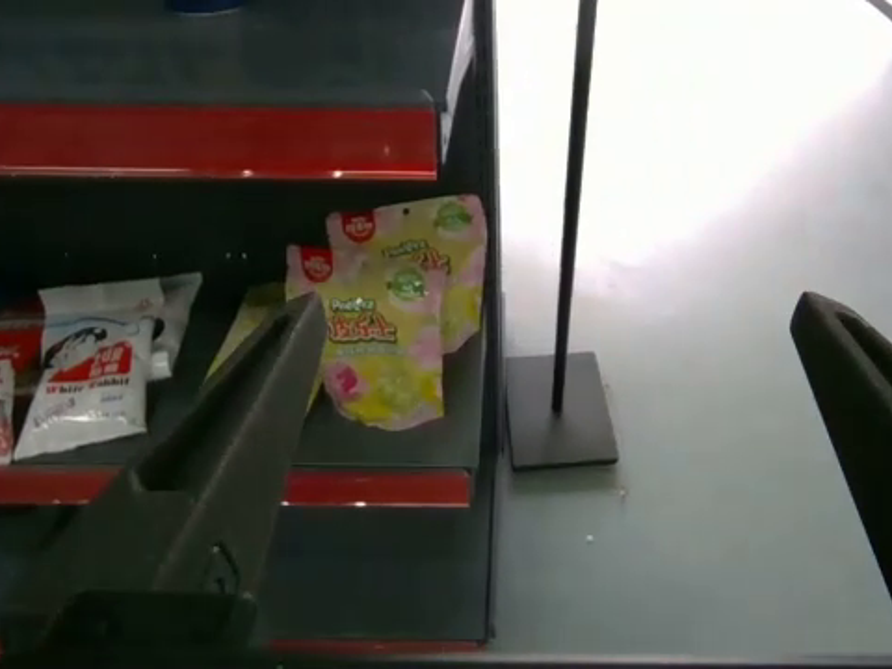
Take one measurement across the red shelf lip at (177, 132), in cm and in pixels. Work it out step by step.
Actual size ≈ 4.2 cm
Edges: (177, 104), (177, 176)
Apparent size = 176 - 104 = 72 px
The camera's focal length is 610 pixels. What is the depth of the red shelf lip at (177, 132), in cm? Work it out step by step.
Distance = focal length * actual size / apparent size = 610 * 4.2 / 72 = 35.6 cm
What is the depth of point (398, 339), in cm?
62.4
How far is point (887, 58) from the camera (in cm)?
246.3
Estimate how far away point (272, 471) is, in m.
0.098
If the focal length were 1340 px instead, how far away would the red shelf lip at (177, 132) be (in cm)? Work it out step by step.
Distance = focal length * actual size / apparent size = 1340 * 4.2 / 72 = 78.2 cm
